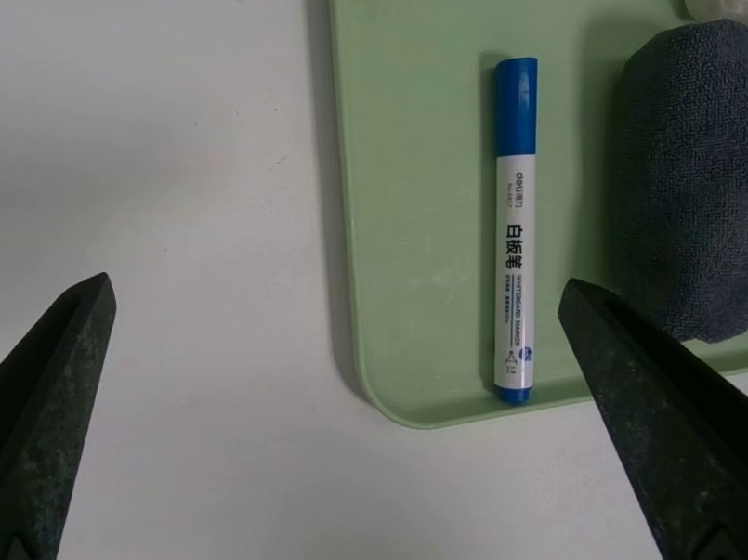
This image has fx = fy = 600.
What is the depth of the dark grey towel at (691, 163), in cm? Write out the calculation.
True size ~ 12.1 cm
Endpoints: (691, 24), (691, 338)
Size in pixels = 338 - 24 = 314 px
Depth = focal length * true size / size in pixels = 600 * 12.1 / 314 = 23.1 cm
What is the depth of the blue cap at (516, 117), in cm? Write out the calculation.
True size ~ 3.7 cm
Endpoints: (516, 58), (516, 154)
Size in pixels = 154 - 58 = 96 px
Depth = focal length * true size / size in pixels = 600 * 3.7 / 96 = 23.1 cm
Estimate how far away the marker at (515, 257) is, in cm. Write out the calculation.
True size ~ 14.3 cm
Endpoints: (515, 404), (516, 58)
Size in pixels = sqrt((516 - 515)**2 + (404 - 58)**2) = 346 px
Depth = focal length * true size / size in pixels = 600 * 14.3 / 346 = 24.8 cm
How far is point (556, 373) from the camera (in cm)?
27.9
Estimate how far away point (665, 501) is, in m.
0.090
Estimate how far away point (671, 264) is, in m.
0.238
